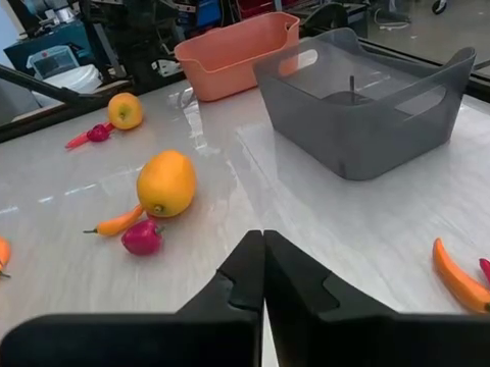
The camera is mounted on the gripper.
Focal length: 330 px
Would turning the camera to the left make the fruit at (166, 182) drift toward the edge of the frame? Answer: no
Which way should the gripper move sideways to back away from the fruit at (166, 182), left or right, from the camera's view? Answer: right
